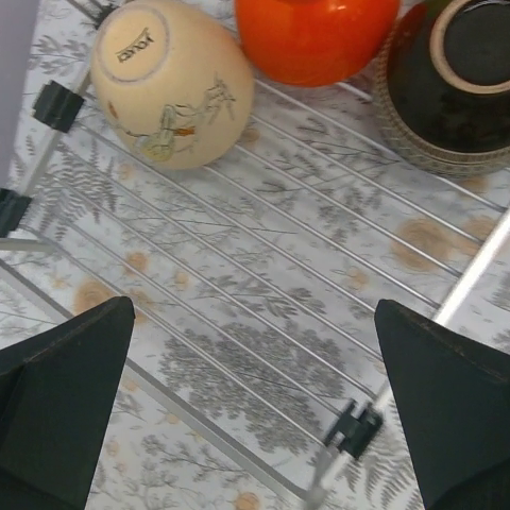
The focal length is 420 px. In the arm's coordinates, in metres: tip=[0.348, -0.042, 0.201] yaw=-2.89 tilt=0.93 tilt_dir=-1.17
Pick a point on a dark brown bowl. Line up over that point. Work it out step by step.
Dark brown bowl: pixel (476, 74)
Going straight down, the gripper lands at: (303, 291)
Error right in the image ≈ 0.095 m
Error up in the image ≈ 0.109 m
Image right, in the arm's axes = (cos(yaw), sin(yaw)) = (cos(-2.89), sin(-2.89)) = (-0.969, -0.249)
Image up, in the arm's axes = (-sin(yaw), cos(yaw)) = (0.249, -0.969)
Move = error right × image right + error up × image up = 0.095 × (-0.969, -0.249) + 0.109 × (0.249, -0.969) = (-0.065, -0.129) m
Goal = tip + move = (0.348, -0.042) + (-0.065, -0.129) = (0.283, -0.171) m
Length of the move = √((-0.065)² + (-0.129)²) = 0.144 m
Lined up to begin with (within 0.02 m)? 0.144 ≥ 0.02, so no
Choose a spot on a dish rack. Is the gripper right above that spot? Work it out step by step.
Dish rack: pixel (56, 213)
Going straight down, the gripper lands at: (303, 291)
Error right in the image ≈ -0.229 m
Error up in the image ≈ 0.070 m
Image right, in the arm's axes = (cos(yaw), sin(yaw)) = (cos(-2.89), sin(-2.89)) = (-0.969, -0.249)
Image up, in the arm's axes = (-sin(yaw), cos(yaw)) = (0.249, -0.969)
Move = error right × image right + error up × image up = -0.229 × (-0.969, -0.249) + 0.070 × (0.249, -0.969) = (0.239, -0.011) m
Goal = tip + move = (0.348, -0.042) + (0.239, -0.011) = (0.587, -0.053) m
Length of the move = √(0.239² + (-0.011)²) = 0.239 m
Lined up (within 0.02 m)? 0.239 ≥ 0.02, so no
